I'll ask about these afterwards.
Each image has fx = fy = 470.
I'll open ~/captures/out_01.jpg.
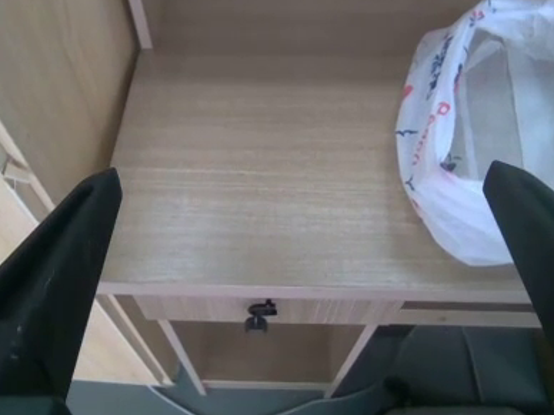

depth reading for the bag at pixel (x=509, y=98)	553 mm
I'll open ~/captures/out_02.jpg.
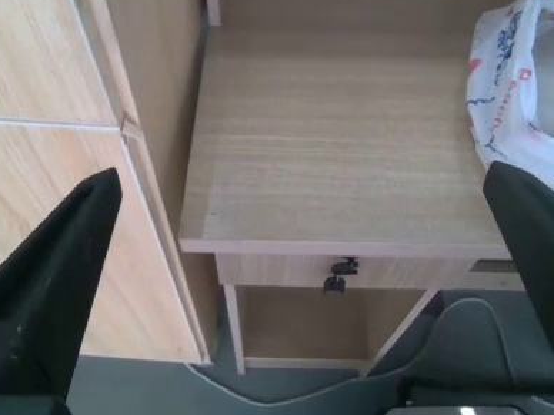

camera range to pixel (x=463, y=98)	557 mm
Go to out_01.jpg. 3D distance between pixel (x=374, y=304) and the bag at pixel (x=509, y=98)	283 mm
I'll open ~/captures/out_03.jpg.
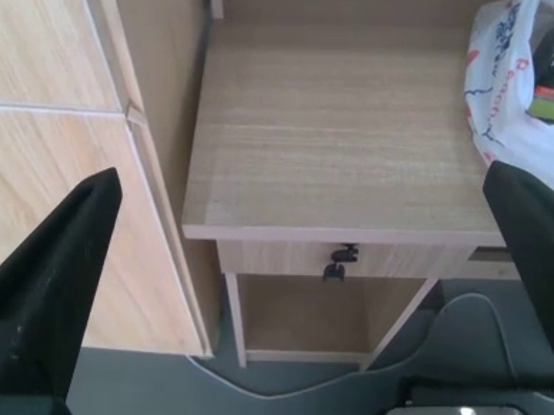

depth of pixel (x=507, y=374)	1062 mm
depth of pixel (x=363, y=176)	488 mm
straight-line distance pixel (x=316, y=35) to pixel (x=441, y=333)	778 mm
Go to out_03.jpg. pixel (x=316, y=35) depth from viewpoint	609 mm
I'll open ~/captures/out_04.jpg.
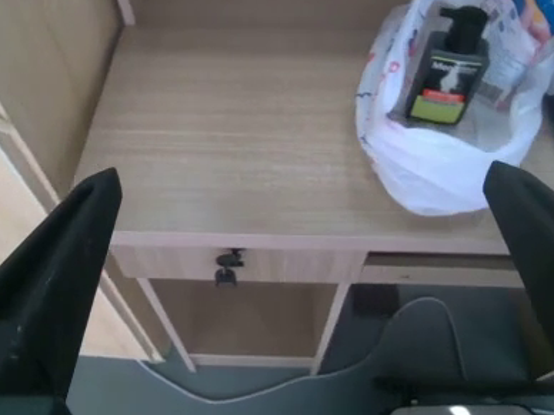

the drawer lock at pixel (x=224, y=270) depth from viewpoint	499 mm
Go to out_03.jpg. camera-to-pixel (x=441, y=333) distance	1102 mm
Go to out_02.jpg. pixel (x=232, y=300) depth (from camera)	651 mm
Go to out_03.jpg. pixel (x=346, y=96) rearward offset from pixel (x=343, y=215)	88 mm
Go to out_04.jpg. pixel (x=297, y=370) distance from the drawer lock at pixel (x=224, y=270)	629 mm
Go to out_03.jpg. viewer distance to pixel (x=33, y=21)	309 mm
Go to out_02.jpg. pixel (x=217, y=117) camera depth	522 mm
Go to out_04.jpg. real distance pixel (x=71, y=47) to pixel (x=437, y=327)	954 mm
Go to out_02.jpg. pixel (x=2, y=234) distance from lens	533 mm
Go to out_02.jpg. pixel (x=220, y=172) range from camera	481 mm
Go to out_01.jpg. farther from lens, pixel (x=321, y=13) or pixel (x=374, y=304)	pixel (x=321, y=13)
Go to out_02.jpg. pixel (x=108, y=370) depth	1035 mm
